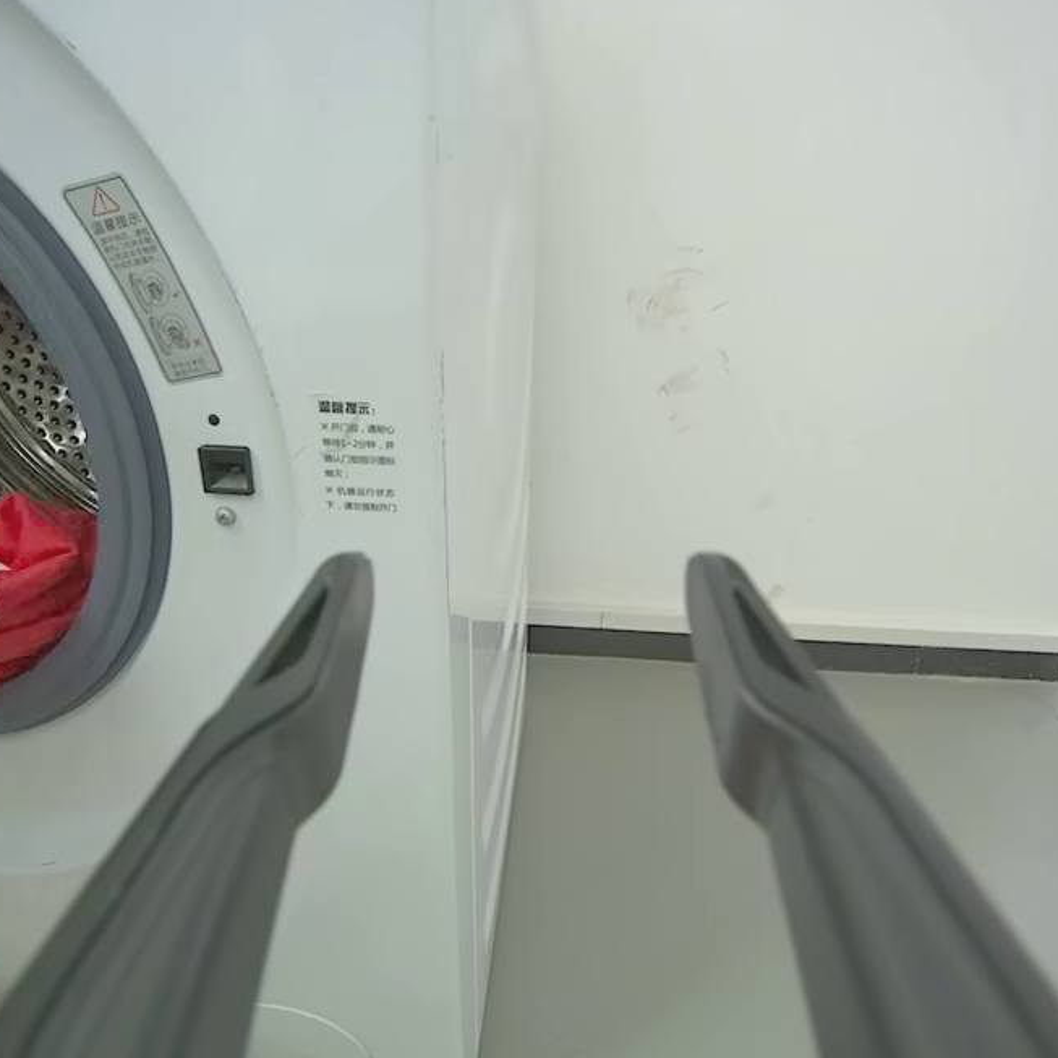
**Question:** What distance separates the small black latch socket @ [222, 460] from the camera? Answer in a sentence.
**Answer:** Looking through the camera, the small black latch socket @ [222, 460] is about 0.349 m away.

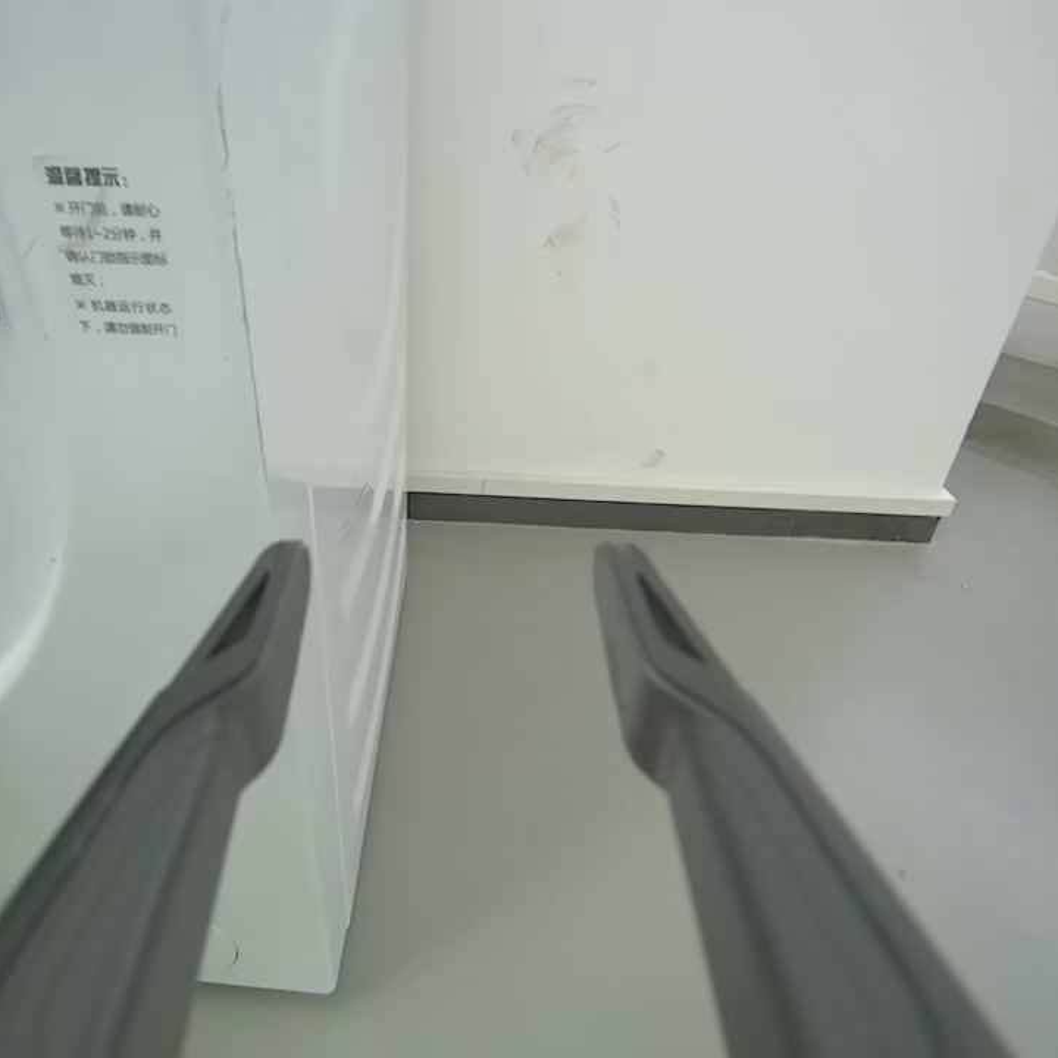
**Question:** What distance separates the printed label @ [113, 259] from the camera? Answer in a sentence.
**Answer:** Looking through the camera, the printed label @ [113, 259] is about 0.206 m away.

